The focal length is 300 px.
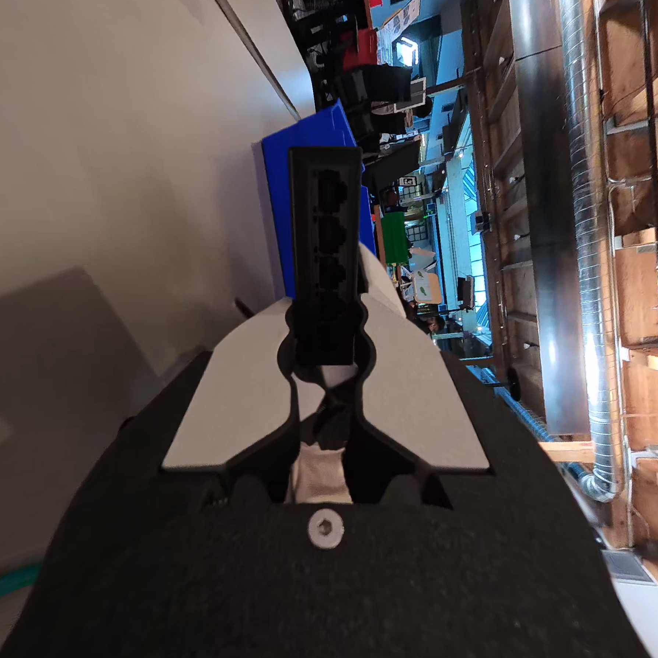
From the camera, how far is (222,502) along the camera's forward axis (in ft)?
0.212

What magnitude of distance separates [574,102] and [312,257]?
4517 millimetres

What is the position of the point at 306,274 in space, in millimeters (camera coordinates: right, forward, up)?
(-9, 111, 20)

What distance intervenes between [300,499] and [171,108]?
14.71 inches

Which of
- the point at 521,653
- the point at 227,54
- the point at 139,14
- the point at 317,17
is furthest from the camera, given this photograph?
the point at 317,17

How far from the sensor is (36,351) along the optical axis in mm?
123

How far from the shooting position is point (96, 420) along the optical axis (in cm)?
14.4

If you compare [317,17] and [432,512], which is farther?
[317,17]

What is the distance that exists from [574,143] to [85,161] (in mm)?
4408

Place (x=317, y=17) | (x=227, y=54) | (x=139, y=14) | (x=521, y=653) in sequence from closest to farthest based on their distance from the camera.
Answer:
1. (x=521, y=653)
2. (x=139, y=14)
3. (x=227, y=54)
4. (x=317, y=17)

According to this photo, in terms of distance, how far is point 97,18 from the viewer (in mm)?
165

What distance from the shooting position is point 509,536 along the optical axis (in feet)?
0.171

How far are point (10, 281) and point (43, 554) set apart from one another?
109mm

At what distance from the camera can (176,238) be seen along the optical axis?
0.675ft

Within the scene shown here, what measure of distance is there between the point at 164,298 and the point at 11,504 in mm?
116

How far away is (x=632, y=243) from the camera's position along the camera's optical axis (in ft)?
9.899

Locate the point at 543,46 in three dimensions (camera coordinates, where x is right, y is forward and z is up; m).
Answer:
(2.545, 3.450, 3.363)

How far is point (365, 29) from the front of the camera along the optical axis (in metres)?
2.282

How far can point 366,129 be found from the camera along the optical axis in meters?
3.435

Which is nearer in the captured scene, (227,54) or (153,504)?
(153,504)

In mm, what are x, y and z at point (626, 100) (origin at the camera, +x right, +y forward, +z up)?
(3023, 2964, 2335)

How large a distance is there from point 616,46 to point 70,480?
5313 millimetres

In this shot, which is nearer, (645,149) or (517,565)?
(517,565)
